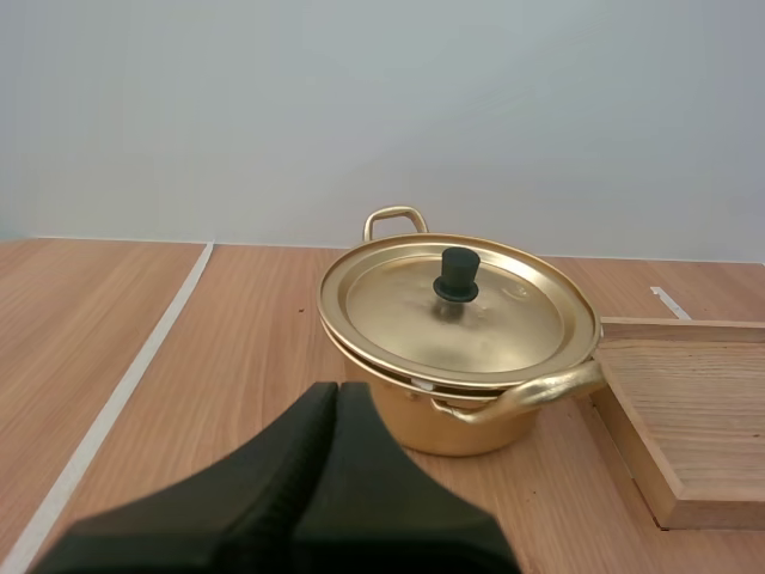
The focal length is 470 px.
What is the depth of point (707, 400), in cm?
31.6
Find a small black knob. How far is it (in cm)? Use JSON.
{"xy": [454, 273], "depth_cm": 27.4}
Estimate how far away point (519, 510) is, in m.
0.25
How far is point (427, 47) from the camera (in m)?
0.40
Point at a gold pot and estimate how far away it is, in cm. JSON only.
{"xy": [459, 427], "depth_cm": 24.8}
